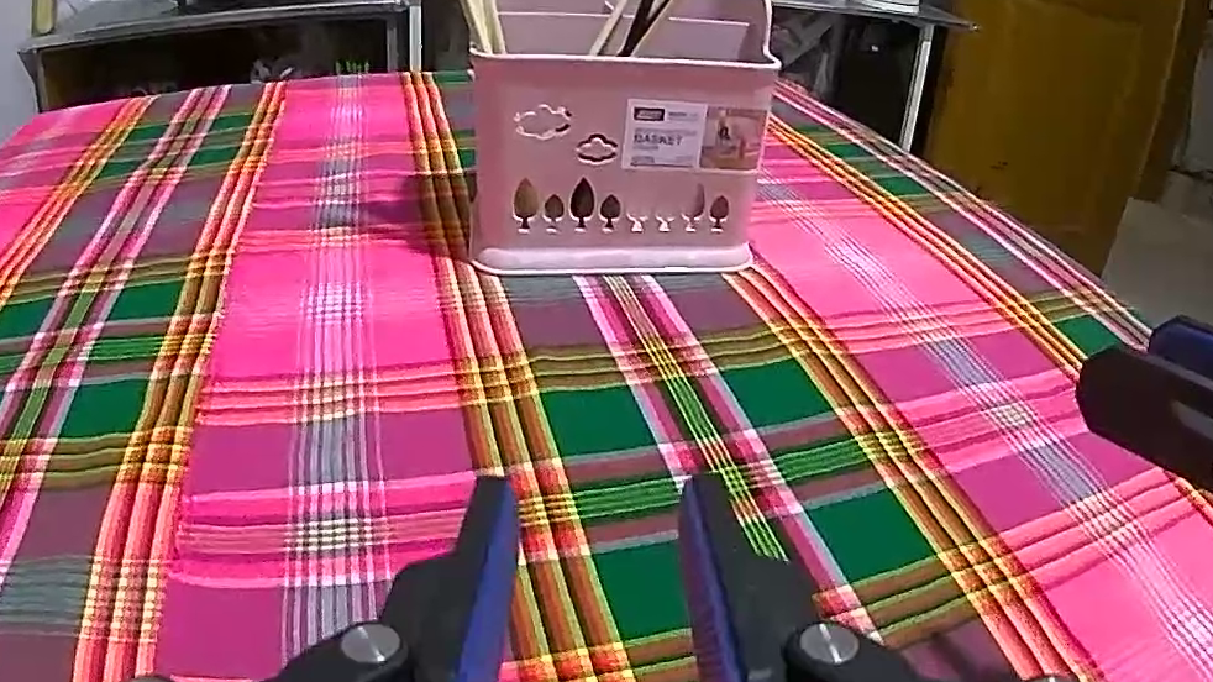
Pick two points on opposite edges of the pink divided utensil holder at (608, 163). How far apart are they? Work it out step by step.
Physical span ≈ 13.9 cm
Edges: (476, 121), (767, 121)
Apparent span = 767 - 476 = 291 px
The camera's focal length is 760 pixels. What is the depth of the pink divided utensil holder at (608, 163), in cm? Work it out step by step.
Distance from the camera = focal length × physical span / apparent span = 760 × 13.9 / 291 = 36.3 cm
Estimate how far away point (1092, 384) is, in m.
0.127
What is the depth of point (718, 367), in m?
0.317
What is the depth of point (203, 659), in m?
0.177
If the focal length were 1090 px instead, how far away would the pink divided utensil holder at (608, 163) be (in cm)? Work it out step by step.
Distance from the camera = focal length × physical span / apparent span = 1090 × 13.9 / 291 = 52.1 cm
